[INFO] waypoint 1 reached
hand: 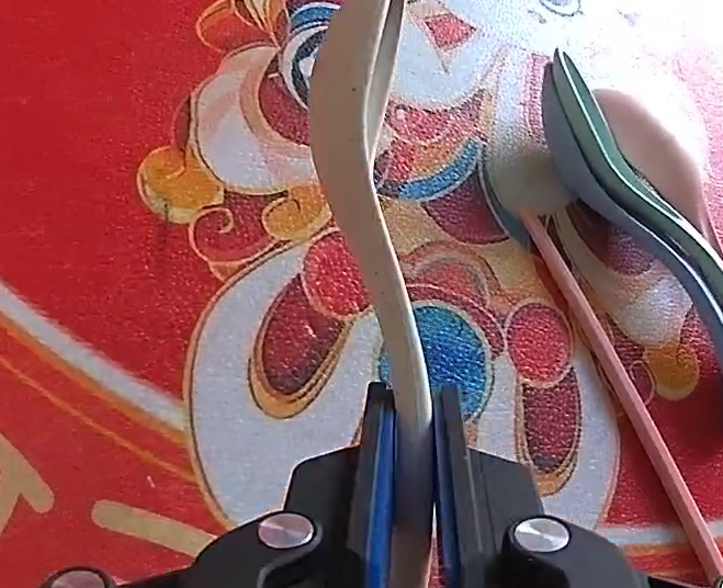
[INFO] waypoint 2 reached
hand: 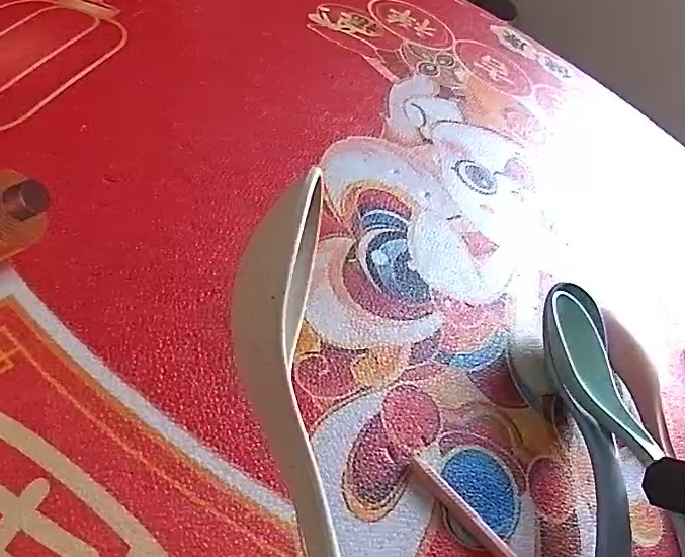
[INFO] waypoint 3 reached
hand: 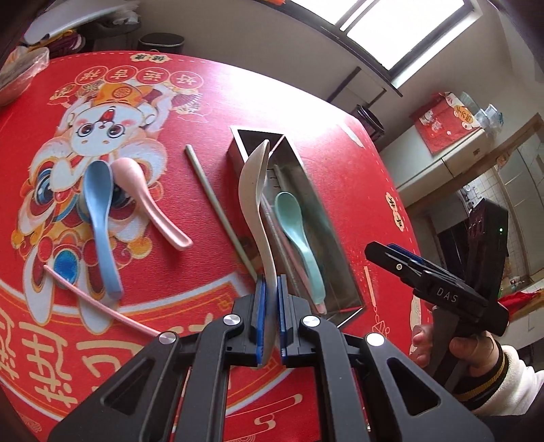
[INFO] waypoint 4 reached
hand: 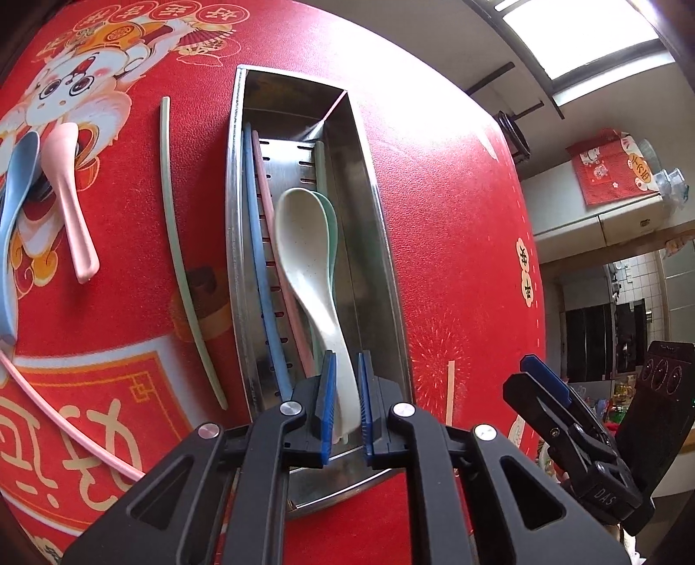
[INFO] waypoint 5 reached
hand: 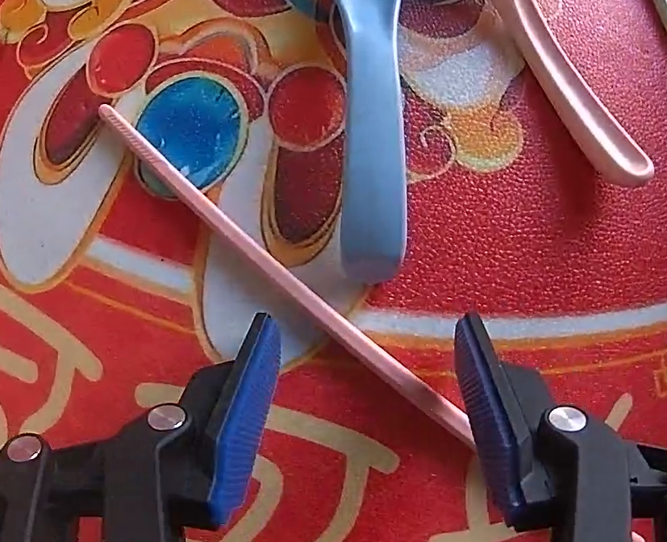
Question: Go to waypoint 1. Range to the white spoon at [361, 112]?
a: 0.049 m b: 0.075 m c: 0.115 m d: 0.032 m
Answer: c: 0.115 m

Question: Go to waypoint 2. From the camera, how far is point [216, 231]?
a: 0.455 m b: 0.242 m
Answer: b: 0.242 m

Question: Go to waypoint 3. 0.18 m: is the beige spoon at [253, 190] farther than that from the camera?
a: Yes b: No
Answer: b: No

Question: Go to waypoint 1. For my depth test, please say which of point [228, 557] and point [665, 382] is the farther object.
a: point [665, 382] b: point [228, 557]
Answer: a: point [665, 382]

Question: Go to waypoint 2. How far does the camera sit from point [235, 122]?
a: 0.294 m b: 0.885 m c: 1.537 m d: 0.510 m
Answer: a: 0.294 m

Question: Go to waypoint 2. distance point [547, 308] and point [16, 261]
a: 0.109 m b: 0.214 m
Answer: b: 0.214 m

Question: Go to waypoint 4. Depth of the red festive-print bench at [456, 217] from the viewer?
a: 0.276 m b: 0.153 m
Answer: a: 0.276 m

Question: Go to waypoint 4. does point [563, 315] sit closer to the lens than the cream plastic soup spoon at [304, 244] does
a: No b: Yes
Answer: a: No

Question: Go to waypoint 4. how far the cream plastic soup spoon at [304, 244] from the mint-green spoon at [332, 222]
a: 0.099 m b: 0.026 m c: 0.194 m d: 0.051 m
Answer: b: 0.026 m

